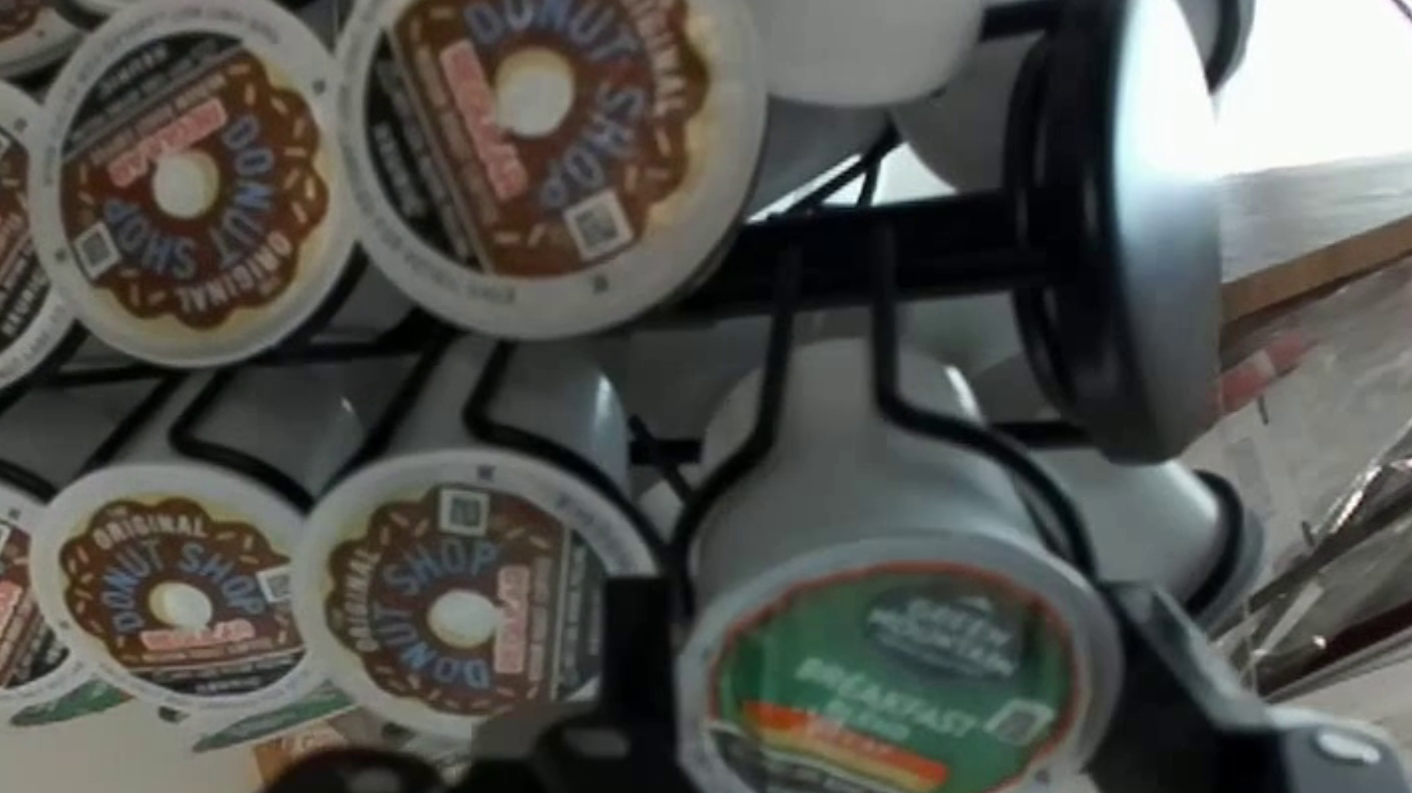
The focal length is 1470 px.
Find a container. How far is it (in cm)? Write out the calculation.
Pixel: (550, 18)
Opposite edges: (347, 153), (756, 68)
Size in the image = sqrt((756 - 347)**2 + (153 - 68)**2) = 418 px
Actual size ~ 4.7 cm
Distance from the camera = focal length * actual size / size in the image = 1470 * 4.7 / 418 = 16.5 cm
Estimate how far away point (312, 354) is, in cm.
22.5
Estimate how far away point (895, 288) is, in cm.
18.7
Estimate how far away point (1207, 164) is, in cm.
21.1
